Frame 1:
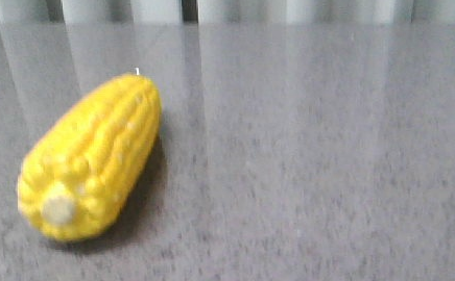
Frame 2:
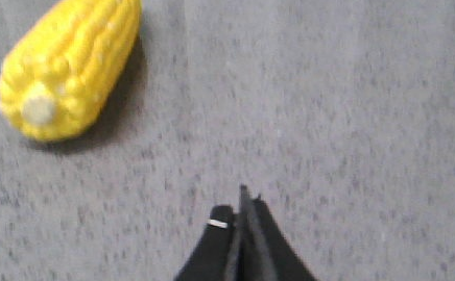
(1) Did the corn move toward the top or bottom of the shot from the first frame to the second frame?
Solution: top
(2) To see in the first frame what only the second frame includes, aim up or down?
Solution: down
